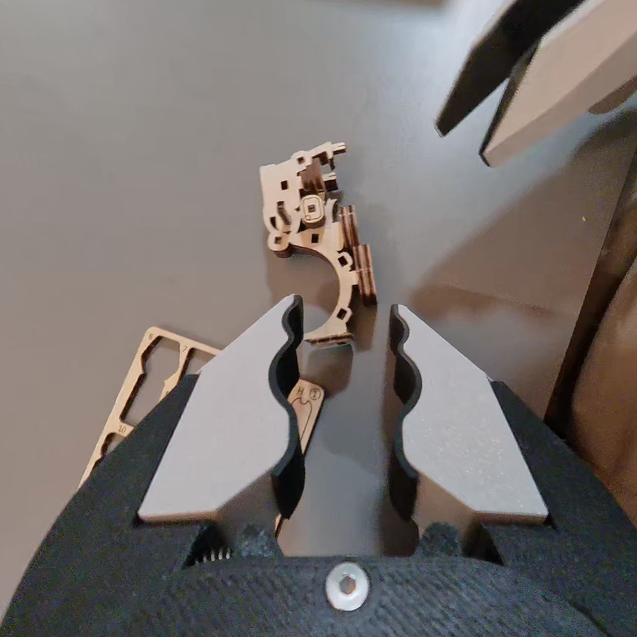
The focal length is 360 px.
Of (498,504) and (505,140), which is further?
(505,140)

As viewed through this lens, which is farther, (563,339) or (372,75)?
(372,75)

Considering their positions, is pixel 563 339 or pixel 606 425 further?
pixel 606 425

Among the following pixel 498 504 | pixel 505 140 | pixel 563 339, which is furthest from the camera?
pixel 563 339

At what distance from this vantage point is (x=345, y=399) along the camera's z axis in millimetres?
151

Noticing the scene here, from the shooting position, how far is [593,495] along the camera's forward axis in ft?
0.195

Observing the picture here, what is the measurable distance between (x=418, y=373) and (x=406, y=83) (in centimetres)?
15.9

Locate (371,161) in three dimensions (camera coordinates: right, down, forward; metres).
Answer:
(0.027, -0.074, 0.177)

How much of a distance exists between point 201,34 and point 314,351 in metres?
0.195

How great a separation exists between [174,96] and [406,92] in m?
0.126

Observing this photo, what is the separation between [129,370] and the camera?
0.174m

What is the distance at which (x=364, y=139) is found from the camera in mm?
181

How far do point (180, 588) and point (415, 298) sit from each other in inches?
5.13

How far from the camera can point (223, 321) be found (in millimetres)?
174

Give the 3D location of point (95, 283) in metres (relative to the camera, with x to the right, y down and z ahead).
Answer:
(-0.110, -0.017, 0.196)

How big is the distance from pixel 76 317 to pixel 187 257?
63 millimetres

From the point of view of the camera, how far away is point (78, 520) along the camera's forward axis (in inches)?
2.52

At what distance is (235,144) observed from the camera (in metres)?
0.198

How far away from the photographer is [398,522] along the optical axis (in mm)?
134

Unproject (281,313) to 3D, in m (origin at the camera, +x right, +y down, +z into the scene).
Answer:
(-0.011, -0.001, 0.123)

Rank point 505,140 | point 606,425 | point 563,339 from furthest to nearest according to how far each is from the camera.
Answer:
1. point 606,425
2. point 563,339
3. point 505,140

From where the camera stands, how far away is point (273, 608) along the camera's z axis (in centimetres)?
4.6

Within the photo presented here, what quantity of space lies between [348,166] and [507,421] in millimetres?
143
